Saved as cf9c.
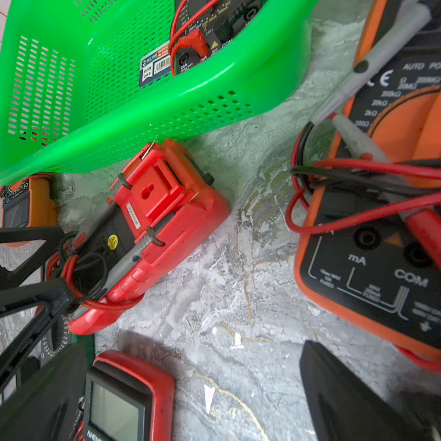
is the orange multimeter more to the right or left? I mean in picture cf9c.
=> left
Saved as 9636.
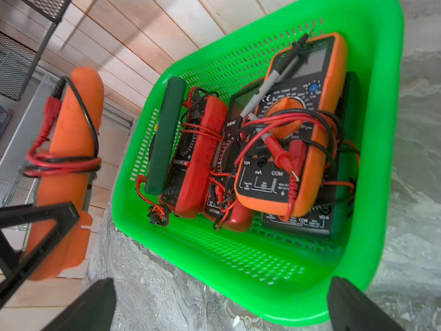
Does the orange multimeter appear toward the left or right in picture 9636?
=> right
